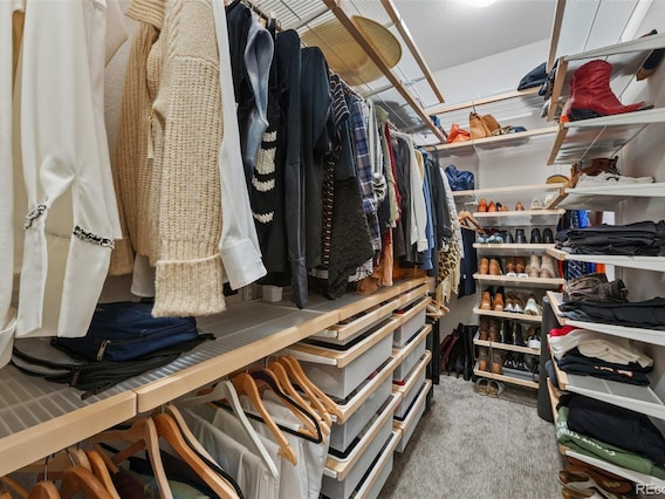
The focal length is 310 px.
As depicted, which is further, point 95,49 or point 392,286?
point 392,286

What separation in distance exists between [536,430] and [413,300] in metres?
1.22

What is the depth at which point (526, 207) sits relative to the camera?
263 cm

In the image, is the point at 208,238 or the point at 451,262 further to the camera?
the point at 451,262

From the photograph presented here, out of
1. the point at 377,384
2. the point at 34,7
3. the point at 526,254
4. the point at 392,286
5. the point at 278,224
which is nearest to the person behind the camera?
the point at 34,7

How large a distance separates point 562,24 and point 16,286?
6.48 ft

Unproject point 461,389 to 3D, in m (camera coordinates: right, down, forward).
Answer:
(1.03, 1.11, 2.46)

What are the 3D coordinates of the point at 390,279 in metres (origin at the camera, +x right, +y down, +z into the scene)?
(0.24, 0.12, 1.29)

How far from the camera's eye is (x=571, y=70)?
1.18 m

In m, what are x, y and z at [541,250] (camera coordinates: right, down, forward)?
(1.71, 0.00, 2.51)

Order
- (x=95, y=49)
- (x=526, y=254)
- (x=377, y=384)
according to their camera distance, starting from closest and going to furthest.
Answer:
1. (x=95, y=49)
2. (x=377, y=384)
3. (x=526, y=254)

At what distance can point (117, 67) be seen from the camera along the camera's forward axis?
0.81 metres

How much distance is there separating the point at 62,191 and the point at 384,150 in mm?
1121

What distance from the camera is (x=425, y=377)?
6.97 feet

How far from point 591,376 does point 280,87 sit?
60.2 inches

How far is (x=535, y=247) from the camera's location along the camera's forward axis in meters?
2.39

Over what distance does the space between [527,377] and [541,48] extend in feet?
8.82

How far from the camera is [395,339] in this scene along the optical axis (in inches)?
60.5

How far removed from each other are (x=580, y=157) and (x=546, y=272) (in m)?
1.02

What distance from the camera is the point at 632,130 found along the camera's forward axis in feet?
4.01

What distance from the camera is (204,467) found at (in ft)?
1.98

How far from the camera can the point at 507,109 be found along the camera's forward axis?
8.93 ft

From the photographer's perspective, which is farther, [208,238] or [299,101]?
[299,101]
